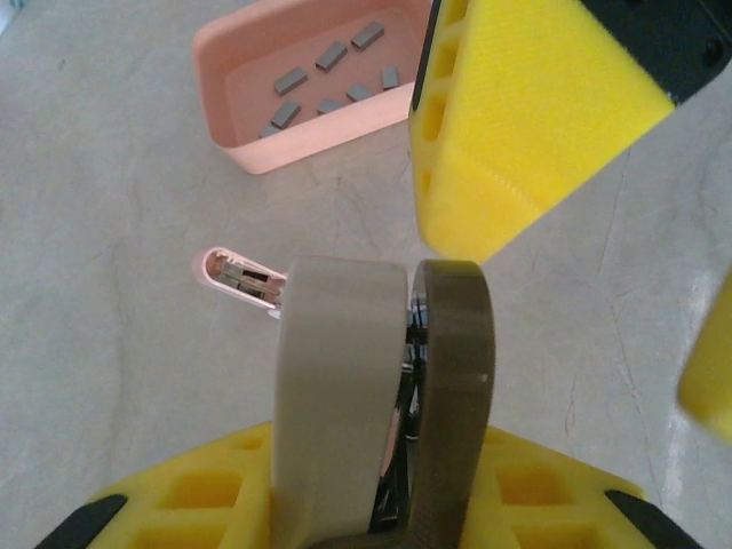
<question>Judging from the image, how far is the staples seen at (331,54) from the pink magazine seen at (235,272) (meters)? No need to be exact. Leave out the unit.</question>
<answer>0.21</answer>
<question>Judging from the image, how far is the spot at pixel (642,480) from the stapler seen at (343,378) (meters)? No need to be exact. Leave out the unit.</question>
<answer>0.25</answer>
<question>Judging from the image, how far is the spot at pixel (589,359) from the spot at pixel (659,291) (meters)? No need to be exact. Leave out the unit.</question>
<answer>0.06</answer>
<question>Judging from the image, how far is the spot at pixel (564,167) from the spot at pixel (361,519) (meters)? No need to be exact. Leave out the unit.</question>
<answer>0.08</answer>
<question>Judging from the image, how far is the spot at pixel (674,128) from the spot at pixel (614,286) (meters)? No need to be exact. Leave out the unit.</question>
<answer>0.12</answer>
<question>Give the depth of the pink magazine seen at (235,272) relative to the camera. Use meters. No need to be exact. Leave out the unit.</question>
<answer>0.27</answer>
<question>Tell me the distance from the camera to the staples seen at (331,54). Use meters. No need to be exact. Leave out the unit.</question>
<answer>0.37</answer>
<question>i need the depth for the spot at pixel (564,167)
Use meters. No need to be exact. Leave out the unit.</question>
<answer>0.10</answer>
